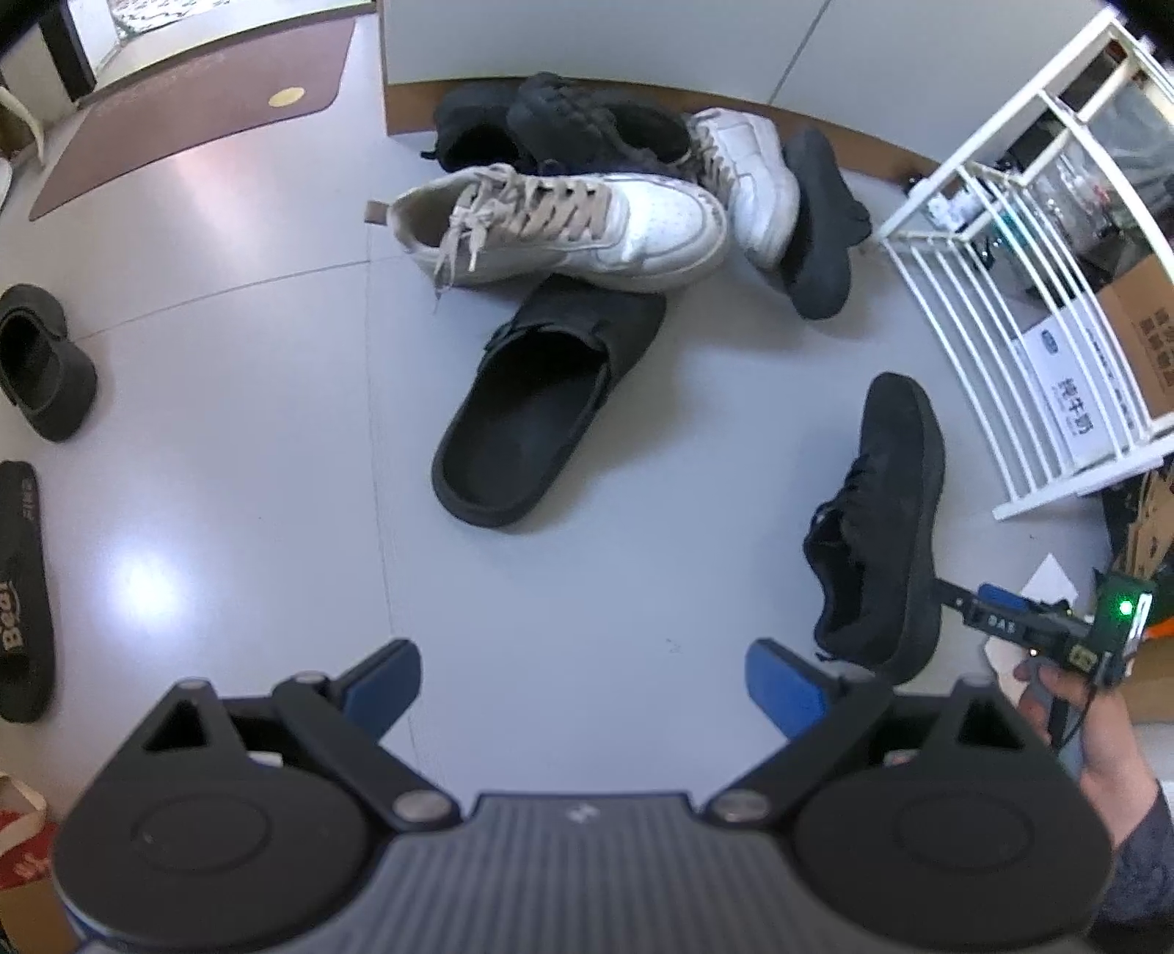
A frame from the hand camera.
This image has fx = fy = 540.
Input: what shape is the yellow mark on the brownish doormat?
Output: It's a small oval.
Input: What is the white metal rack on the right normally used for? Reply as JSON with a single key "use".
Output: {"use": "storing and organizing items on its shelves"}
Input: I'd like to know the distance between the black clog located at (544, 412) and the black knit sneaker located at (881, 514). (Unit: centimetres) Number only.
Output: 29.5
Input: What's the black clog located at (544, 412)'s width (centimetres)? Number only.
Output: 9.9
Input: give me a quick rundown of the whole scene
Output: Shoes and slippers are scattered on a light, shiny tiled floor, with most of them bunched up against a white cabinet. There's a doormat at the upper left and a white metal rack with boxes and clutter around it on the right. A hand at the lower right is holding a device that reaches a black shoe.
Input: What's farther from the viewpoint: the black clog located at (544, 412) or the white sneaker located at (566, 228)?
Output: black clog
